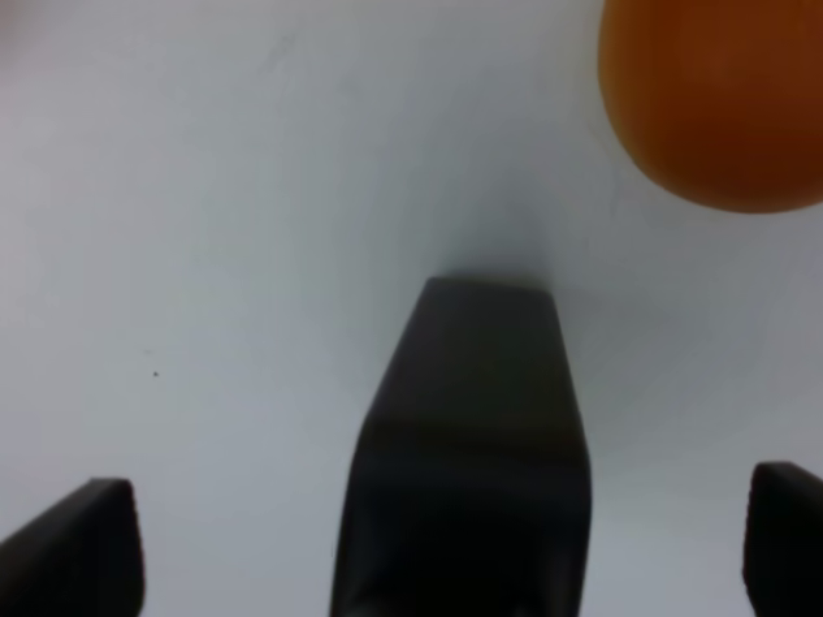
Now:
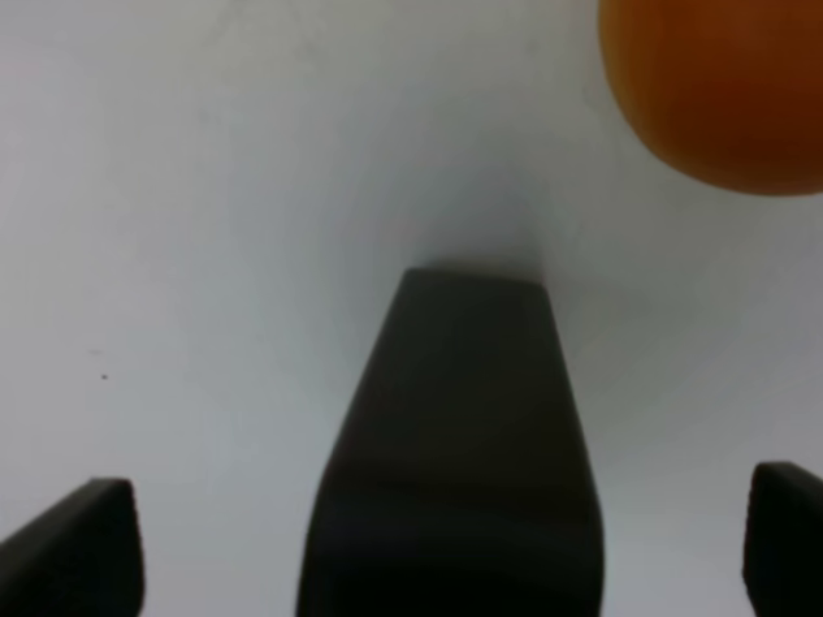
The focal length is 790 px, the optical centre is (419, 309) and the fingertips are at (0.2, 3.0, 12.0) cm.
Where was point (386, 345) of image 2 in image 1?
[409, 336]
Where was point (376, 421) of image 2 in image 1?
[402, 389]
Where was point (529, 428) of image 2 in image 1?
[531, 397]
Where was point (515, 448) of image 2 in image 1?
[518, 410]
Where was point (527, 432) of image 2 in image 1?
[529, 400]
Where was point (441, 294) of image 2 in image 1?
[458, 298]
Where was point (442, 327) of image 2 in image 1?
[459, 323]
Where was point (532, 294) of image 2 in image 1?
[541, 300]
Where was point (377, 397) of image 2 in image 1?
[403, 373]
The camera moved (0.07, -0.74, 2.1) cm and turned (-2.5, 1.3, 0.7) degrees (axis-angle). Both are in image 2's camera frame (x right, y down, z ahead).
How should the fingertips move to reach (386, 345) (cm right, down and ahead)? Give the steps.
In image 1: (409, 336)
Lens distortion: small
Corrected for the turn = (409, 336) rotated by (2.5, -1.3, -0.7) degrees = (391, 302)
Disparity in y = 302 - 345 = -43 px
Pixels from centre = 302 - 309 = -7 px
Depth = (focal length * move down - pixels from centre * move ahead) / disparity = (790 * (-0.74) - (-7) * 2.1) / (-43) = (-584.6 - (-14.7)) / (-43) = -569.9 / (-43) = 13.3 cm
Right of the camera = (x - centre x) * depth / focal length = (386 - 419) * 13.3 / 790 = -0.6 cm
Down from the camera = (y - centre y) * depth / focal length = (345 - 309) * 13.3 / 790 = 0.6 cm
Offset = (right, down, depth) - fingertips = (-0.6, 0.6, 13.3) - (0.2, 3.0, 12.0) = (-0.8, -2.4, 1.3) cm
Between the fingers? no
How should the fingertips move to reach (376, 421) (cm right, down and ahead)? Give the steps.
In image 1: (402, 389)
Lens distortion: small
Corrected for the turn = (402, 389) rotated by (2.5, -1.3, -0.7) degrees = (385, 355)
Disparity in y = 355 - 421 = -66 px
Pixels from centre = 355 - 309 = 46 px
Depth = (focal length * move down - pixels from centre * move ahead) / disparity = (790 * (-0.74) - 46 * 2.1) / (-66) = (-584.6 - 96.6) / (-66) = -681.2 / (-66) = 10.3 cm
Right of the camera = (x - centre x) * depth / focal length = (376 - 419) * 10.3 / 790 = -0.6 cm
Down from the camera = (y - centre y) * depth / focal length = (421 - 309) * 10.3 / 790 = 1.5 cm
Offset = (right, down, depth) - fingertips = (-0.6, 1.5, 10.3) - (0.2, 3.0, 12.0) = (-0.8, -1.5, -1.7) cm
Between the fingers? no
